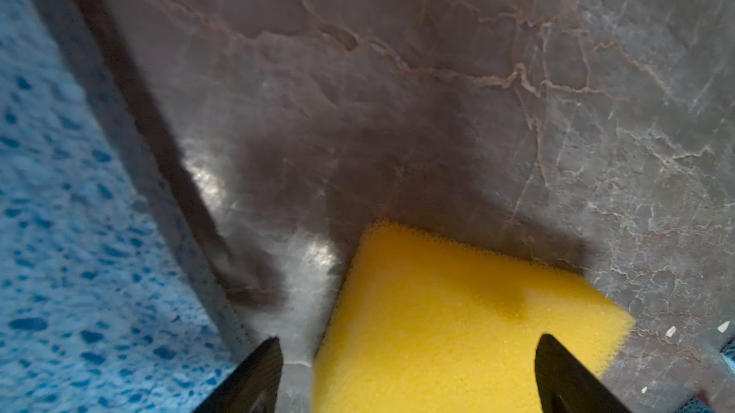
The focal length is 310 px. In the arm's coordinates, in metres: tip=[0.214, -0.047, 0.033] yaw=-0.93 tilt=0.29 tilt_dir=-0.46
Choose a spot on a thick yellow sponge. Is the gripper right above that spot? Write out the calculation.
Thick yellow sponge: pixel (446, 310)
Going straight down, the gripper lands at: (405, 356)
Error right in the image ≈ 0.013 m
Error up in the image ≈ 0.013 m
Image right, in the arm's axes = (cos(yaw), sin(yaw)) = (cos(-0.93), sin(-0.93)) = (0.598, -0.802)
Image up, in the arm's axes = (-sin(yaw), cos(yaw)) = (0.802, 0.598)
Move = error right × image right + error up × image up = 0.013 × (0.598, -0.802) + 0.013 × (0.802, 0.598) = (0.018, -0.003) m
Goal = tip + move = (0.214, -0.047) + (0.018, -0.003) = (0.232, -0.050) m
Distance to move = √(0.018² + (-0.003)²) = 0.018 m
Lined up (within 0.02 m)? 0.018 < 0.02, so yes
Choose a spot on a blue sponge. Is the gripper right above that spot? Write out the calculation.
Blue sponge: pixel (102, 352)
Going straight down, the gripper lands at: (405, 356)
Error right in the image ≈ -0.081 m
Error up in the image ≈ 0.010 m
Image right, in the arm's axes = (cos(yaw), sin(yaw)) = (cos(-0.93), sin(-0.93)) = (0.598, -0.802)
Image up, in the arm's axes = (-sin(yaw), cos(yaw)) = (0.802, 0.598)
Move = error right × image right + error up × image up = -0.081 × (0.598, -0.802) + 0.010 × (0.802, 0.598) = (-0.040, 0.071) m
Goal = tip + move = (0.214, -0.047) + (-0.040, 0.071) = (0.174, 0.024) m
Distance to move = √((-0.040)² + 0.071²) = 0.081 m
Lined up (within 0.02 m)? 0.081 ≥ 0.02, so no
